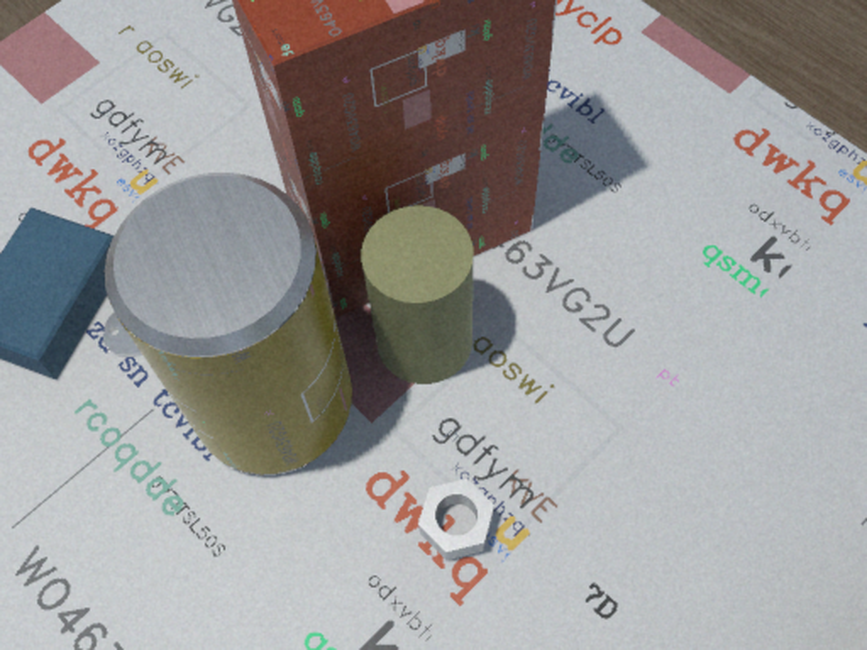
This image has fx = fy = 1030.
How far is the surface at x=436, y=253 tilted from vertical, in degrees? 90
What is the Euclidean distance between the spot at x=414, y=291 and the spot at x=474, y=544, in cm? 9.8
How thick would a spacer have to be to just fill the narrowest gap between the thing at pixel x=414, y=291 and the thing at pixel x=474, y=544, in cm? 4.7
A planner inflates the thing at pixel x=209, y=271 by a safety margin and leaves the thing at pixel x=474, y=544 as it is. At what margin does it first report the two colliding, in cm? 4.4
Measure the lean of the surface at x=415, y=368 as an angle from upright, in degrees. 0
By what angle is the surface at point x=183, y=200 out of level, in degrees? 0
